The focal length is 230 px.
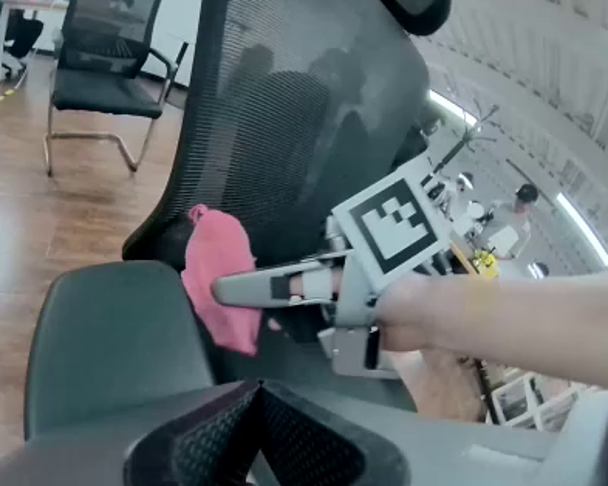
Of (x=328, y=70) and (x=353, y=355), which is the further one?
(x=328, y=70)

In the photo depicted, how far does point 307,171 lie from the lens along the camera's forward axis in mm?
371

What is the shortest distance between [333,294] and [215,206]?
209mm

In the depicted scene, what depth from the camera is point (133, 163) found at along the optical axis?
1.111 metres

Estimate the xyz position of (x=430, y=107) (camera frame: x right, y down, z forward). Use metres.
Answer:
(0.760, -0.793, 1.266)

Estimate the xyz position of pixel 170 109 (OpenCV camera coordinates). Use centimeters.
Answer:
(-129.7, -144.1, 203.4)

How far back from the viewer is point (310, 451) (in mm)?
65

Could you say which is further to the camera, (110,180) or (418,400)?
(418,400)

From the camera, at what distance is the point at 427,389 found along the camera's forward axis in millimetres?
1608

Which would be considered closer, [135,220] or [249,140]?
[249,140]

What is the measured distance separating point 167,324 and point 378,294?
0.135 m

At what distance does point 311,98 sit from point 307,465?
373mm

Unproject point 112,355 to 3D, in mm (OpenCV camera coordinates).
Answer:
(-82, 48, 72)

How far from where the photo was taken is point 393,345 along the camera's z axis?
17.2 cm

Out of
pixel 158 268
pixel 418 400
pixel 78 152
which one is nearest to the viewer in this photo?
pixel 158 268

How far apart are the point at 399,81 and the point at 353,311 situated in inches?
18.20

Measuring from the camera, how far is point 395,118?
453 millimetres

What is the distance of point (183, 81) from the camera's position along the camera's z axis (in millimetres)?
2136

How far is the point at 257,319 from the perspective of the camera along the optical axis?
0.186 m

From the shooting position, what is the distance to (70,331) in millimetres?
67

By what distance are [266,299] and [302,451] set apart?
11.4 cm

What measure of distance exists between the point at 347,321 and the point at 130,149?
1.692 metres

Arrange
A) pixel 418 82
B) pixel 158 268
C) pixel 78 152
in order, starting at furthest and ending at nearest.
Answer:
pixel 78 152 → pixel 418 82 → pixel 158 268
